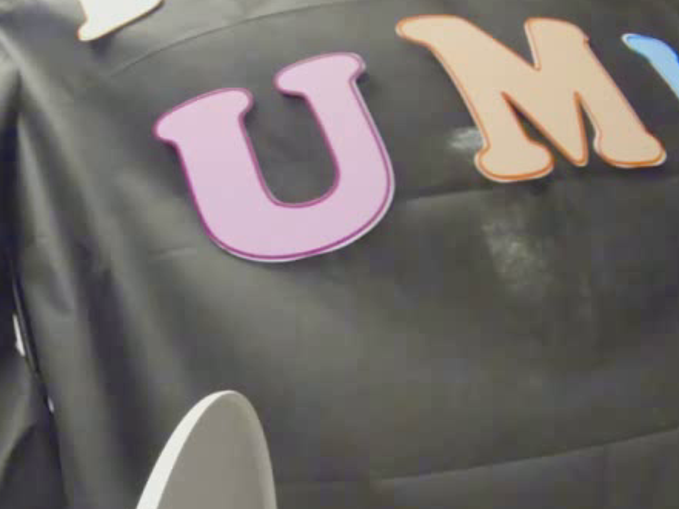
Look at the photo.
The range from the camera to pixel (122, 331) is 0.578 meters.
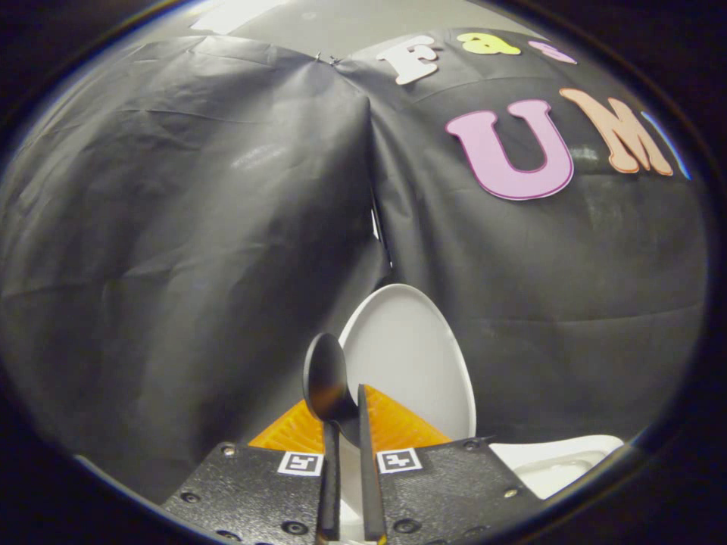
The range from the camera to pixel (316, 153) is 0.478 meters.
